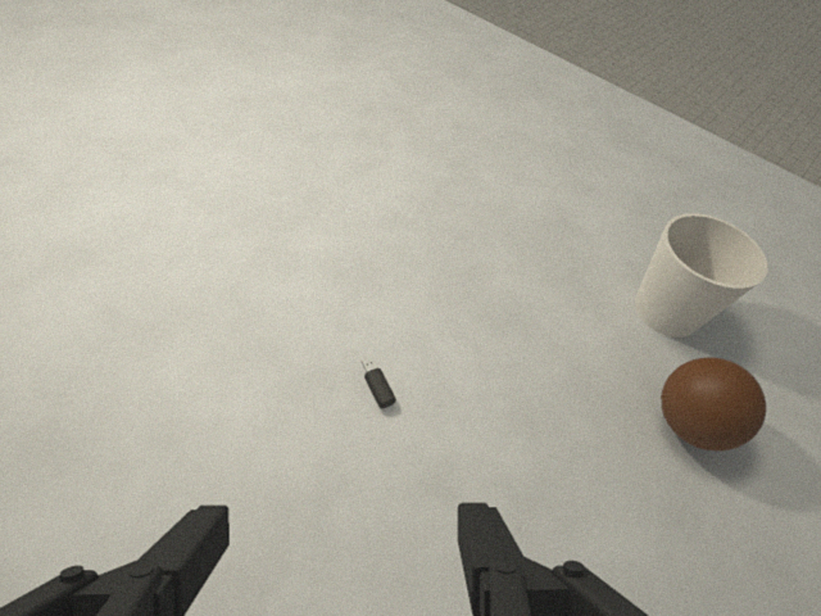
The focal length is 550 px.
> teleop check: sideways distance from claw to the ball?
right by 0.225 meters
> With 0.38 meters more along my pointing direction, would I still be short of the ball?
no
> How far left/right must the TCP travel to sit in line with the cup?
right by 0.238 meters
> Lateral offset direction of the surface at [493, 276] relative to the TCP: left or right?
right
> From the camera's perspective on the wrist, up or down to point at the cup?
up
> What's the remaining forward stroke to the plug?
approximately 0.241 meters
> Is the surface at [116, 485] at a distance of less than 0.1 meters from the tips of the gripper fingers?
no
